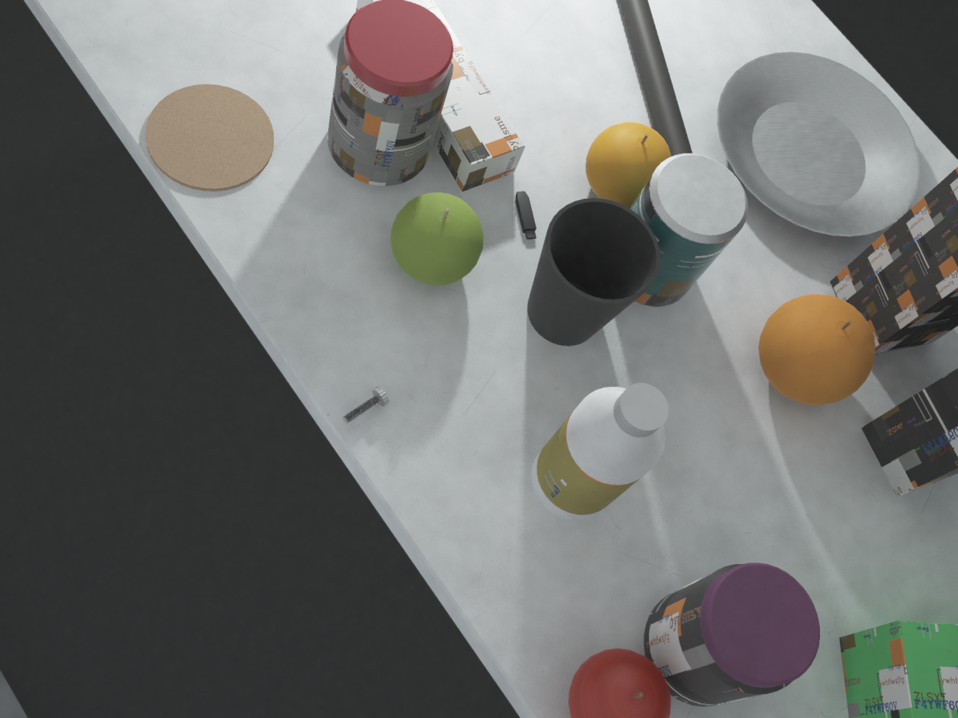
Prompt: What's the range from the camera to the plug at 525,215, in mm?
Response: 814 millimetres

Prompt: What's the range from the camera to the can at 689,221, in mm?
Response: 716 millimetres

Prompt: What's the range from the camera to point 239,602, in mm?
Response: 1379 millimetres

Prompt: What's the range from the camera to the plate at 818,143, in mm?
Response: 912 millimetres

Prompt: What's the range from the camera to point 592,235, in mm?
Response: 753 millimetres

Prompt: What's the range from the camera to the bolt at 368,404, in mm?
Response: 721 millimetres

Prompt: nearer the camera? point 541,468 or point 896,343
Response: point 541,468

